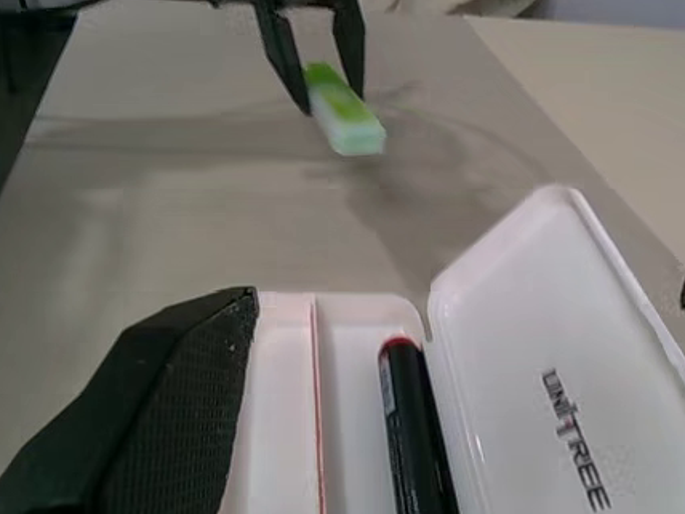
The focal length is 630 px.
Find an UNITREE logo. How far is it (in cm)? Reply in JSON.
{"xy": [567, 433], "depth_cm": 20.3}
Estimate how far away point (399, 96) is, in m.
0.500
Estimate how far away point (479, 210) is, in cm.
39.0
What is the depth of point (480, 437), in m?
0.233
